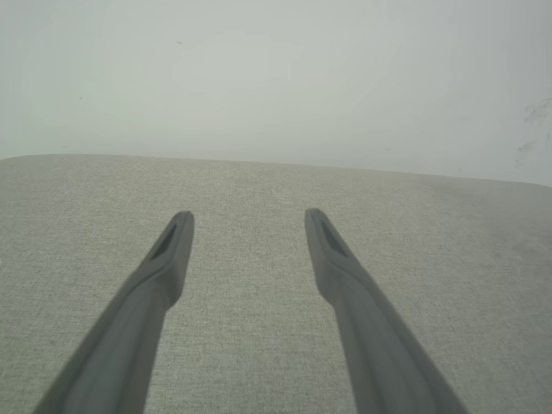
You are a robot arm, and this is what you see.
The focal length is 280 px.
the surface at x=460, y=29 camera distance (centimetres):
56.2
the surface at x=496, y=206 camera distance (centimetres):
42.5
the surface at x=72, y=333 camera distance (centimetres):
19.5
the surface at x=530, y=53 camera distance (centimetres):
60.2
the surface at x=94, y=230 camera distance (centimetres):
28.2
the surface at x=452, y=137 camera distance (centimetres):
69.8
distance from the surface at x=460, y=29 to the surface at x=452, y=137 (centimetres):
24.0
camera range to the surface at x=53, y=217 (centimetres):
29.3
